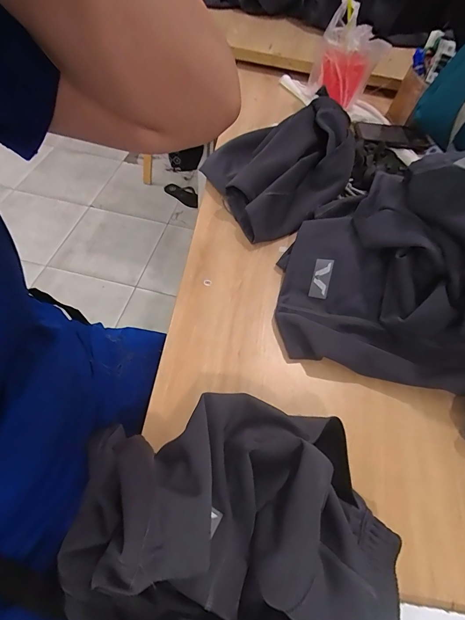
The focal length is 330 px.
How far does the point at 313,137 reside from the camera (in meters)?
0.615

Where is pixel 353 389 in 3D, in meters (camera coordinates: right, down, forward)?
(0.154, 0.101, 0.425)

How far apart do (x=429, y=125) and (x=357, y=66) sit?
261mm

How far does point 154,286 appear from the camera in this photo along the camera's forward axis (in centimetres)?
141.3

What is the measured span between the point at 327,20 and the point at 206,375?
1030mm

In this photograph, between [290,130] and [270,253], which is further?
[290,130]

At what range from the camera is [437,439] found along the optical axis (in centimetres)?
39.7

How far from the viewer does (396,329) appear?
1.417 ft

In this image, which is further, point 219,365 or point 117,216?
point 117,216

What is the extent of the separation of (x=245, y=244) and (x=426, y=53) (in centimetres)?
61.8

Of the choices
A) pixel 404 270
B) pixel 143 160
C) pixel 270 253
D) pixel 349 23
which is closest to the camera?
pixel 404 270

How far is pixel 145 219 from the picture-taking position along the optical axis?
5.510ft

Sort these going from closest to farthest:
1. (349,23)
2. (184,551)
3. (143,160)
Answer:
(184,551)
(349,23)
(143,160)

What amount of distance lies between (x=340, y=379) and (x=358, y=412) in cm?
4.3

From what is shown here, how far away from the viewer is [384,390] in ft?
1.390

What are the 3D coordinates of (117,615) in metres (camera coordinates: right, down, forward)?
(-0.091, 0.240, 0.263)

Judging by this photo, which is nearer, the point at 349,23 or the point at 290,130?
the point at 290,130

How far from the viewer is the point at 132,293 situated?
4.577 feet

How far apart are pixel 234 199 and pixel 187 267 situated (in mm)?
149

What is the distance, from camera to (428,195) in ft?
1.318

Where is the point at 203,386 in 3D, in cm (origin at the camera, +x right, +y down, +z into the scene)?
(-3.5, 9.3, 40.7)

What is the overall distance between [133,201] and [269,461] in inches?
68.18

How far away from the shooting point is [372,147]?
0.672 meters
